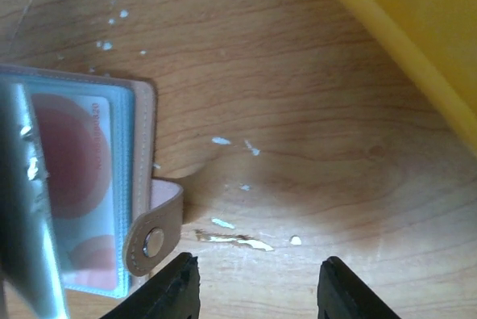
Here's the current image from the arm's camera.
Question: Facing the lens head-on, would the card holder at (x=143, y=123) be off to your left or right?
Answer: right

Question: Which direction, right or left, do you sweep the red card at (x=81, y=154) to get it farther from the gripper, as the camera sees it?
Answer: left

